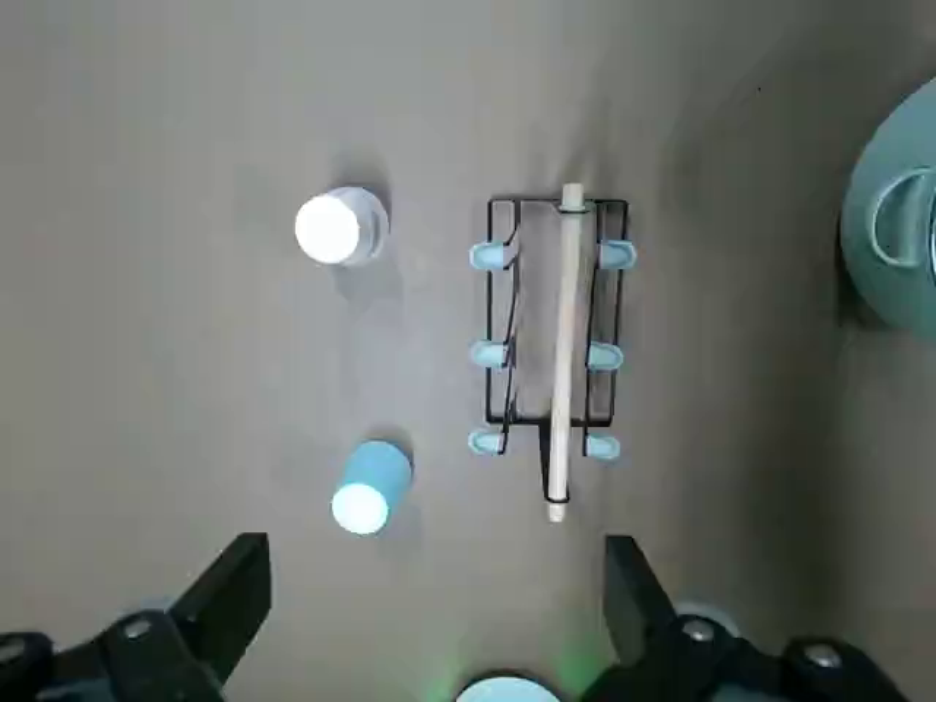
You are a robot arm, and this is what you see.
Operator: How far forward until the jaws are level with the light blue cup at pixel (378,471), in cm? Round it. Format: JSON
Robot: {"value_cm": 40}
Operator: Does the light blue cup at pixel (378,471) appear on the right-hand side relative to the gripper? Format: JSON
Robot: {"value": false}
